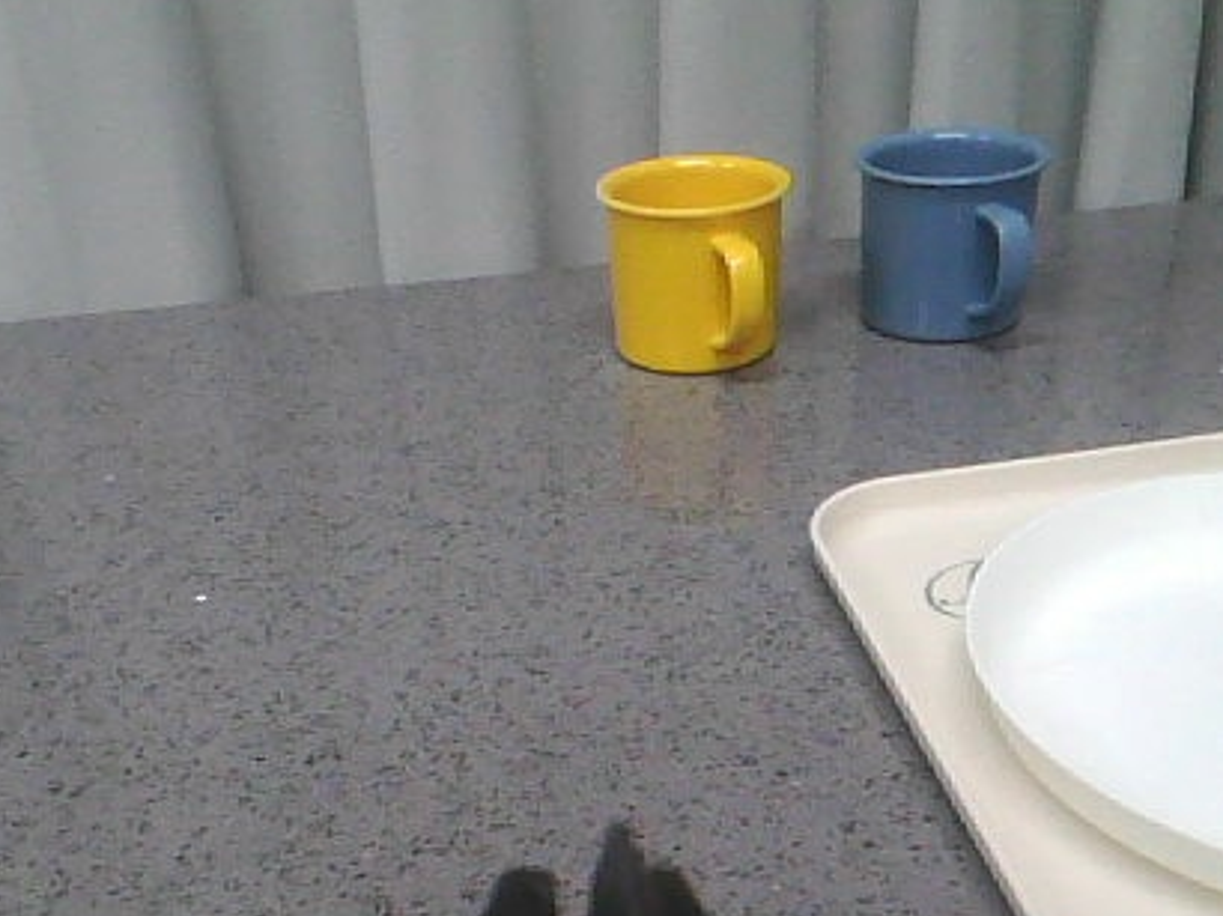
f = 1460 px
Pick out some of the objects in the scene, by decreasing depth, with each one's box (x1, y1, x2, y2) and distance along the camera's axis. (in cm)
blue mug: [856, 128, 1050, 340], 57.0 cm
yellow mug: [597, 155, 790, 373], 55.4 cm

